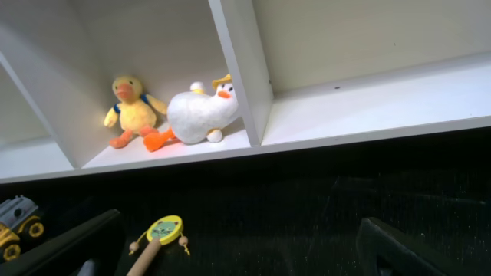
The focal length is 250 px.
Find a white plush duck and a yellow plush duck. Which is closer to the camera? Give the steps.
White plush duck: at (200, 112), depth ~ 30.8 cm
Yellow plush duck: at (139, 117), depth ~ 39.5 cm
Compare the depths: 30.8 < 39.5
Answer: white plush duck
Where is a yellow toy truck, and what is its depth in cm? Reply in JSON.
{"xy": [21, 225], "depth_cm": 39.5}
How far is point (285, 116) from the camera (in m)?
0.330
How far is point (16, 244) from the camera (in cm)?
38.8
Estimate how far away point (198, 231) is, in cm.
31.5
